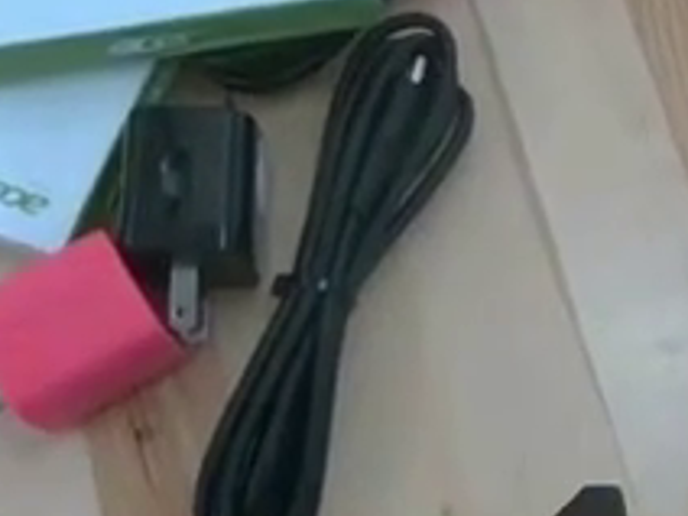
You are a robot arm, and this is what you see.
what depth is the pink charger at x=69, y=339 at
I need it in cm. About 26.4 cm.
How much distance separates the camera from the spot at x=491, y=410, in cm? Roughly 28.2 cm from the viewpoint.
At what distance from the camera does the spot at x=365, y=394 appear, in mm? Approximately 287 mm.
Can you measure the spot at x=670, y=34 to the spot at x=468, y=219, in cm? Approximately 8.6 cm.
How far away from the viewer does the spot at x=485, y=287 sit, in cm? I'd estimate 29.3 cm.
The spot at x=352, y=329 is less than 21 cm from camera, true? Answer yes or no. No.
